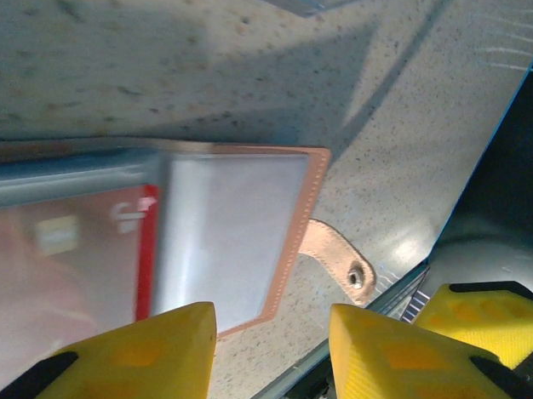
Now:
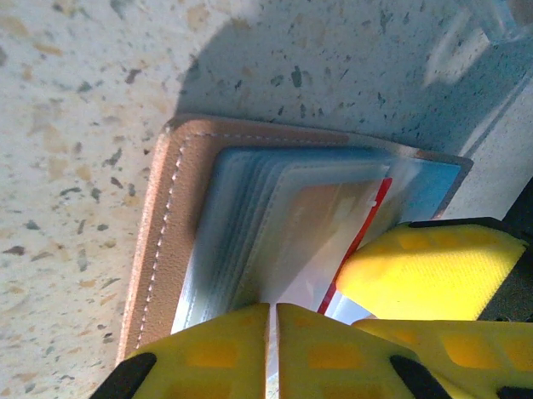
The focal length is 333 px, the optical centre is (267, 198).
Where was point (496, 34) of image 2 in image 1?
[300, 6]
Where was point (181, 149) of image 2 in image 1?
out of view
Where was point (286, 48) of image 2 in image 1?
out of view
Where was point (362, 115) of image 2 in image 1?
[104, 113]
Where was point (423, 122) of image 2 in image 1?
[235, 109]
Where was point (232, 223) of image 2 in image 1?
out of view
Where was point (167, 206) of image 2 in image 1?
out of view
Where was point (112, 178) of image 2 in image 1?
out of view
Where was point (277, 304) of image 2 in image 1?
on the gripper
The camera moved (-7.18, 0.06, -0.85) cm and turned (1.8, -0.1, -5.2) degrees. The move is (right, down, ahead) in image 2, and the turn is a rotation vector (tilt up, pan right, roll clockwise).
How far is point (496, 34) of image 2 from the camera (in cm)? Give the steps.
Same point in image 1: (300, 6)
Lens distortion: small
Without the rotation = (300, 6) rotated by (-1.8, 0.1, 5.2) degrees = (317, 23)
Parallax in x = 317 − 496 = -179 px
Pixels from centre = 317 − 267 = 50 px
Depth = (focal length × move right − pixels from centre × move ahead) ÷ parallax = (333 × (-7.18) − 50 × (-0.85)) ÷ (-179) = (-2390.94 − (-42.5)) ÷ (-179) = -2348.44 ÷ (-179) = 13.1 cm
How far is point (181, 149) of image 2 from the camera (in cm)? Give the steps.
Same point in image 1: out of view, so can't triangulate
Depth ≈ 6.3 cm
